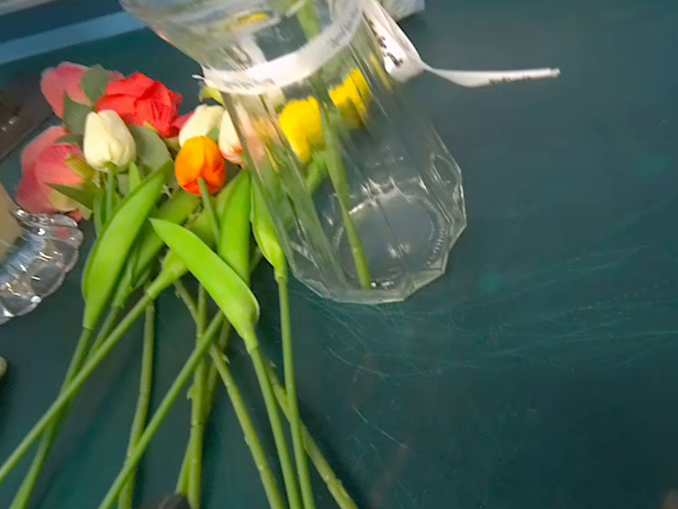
**Has the point at x=636, y=469 got more than 10 cm of space between it and the camera? Write 1 for yes and 0 for no.**
1

**Which is the more distant of the point at x=185, y=236 and the point at x=224, y=10?**
the point at x=185, y=236

**Now find how far the point at x=405, y=339 is from the point at x=185, y=236.**
approx. 15.5 cm

**What depth would a depth sensor at the camera report for the point at x=567, y=296?**
approx. 26.0 cm

